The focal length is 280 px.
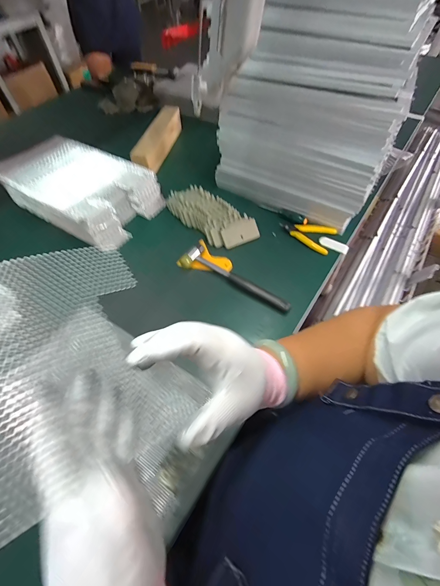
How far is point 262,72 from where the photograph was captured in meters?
0.499

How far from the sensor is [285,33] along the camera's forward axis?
18.63 inches

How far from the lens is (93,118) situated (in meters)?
0.941

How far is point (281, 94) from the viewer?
50.4 centimetres

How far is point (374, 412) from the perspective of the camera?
0.222 metres

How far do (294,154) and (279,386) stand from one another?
0.481m

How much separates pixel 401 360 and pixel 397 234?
0.718m

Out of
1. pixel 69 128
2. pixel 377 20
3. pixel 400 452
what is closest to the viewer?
pixel 400 452

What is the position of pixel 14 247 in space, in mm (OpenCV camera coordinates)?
(-473, -105, 649)

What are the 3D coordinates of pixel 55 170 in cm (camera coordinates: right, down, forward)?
(-38.6, -28.9, 66.1)

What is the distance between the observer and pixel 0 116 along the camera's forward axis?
180.9 centimetres

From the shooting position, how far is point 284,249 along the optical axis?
627mm

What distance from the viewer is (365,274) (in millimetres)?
798

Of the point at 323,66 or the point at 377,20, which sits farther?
the point at 323,66

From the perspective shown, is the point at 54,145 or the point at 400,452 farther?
the point at 54,145

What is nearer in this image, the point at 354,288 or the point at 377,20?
the point at 377,20

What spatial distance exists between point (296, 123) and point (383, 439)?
535 millimetres

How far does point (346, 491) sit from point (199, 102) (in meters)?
0.466

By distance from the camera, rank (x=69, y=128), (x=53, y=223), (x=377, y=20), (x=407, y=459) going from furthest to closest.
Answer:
(x=69, y=128) → (x=53, y=223) → (x=377, y=20) → (x=407, y=459)

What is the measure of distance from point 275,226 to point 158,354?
1.695ft

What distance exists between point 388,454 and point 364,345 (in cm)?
14.8

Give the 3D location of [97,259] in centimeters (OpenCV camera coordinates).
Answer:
(-12.5, -3.4, 28.7)

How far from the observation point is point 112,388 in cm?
24.3
